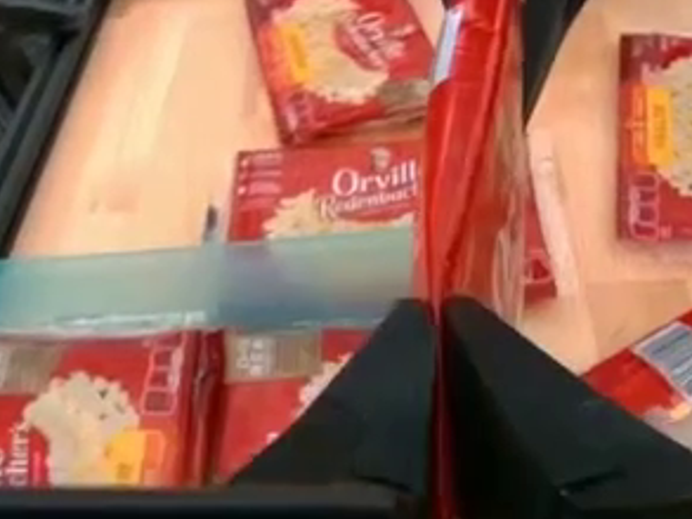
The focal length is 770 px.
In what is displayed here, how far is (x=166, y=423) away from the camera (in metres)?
0.32

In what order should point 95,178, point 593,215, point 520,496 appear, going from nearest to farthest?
point 520,496 < point 593,215 < point 95,178

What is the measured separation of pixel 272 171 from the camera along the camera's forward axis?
1.376 feet

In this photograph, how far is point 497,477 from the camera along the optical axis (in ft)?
0.26

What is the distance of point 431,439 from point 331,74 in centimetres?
40.8

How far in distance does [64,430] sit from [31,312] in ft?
0.20

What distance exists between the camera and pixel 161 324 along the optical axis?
0.35m

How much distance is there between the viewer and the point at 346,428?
0.07 meters

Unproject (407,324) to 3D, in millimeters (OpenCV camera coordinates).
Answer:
(8, 8, 94)

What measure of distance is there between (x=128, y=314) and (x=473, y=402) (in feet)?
0.94

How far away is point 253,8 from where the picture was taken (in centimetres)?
51.3

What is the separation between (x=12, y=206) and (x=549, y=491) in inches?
16.50

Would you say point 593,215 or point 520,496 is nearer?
point 520,496

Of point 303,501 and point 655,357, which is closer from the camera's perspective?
point 303,501

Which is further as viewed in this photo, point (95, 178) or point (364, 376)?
point (95, 178)

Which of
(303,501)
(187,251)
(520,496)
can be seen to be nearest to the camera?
(303,501)

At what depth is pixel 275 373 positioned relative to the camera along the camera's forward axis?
33.8 centimetres

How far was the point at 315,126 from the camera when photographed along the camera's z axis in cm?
43.4

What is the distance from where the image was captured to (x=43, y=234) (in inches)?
16.84

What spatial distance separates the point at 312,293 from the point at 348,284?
17 millimetres

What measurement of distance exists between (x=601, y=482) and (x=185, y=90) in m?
0.46

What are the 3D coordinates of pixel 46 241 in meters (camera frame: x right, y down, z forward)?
(-0.164, -0.010, 0.424)

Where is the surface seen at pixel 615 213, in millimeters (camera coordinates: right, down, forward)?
(139, -24, 390)
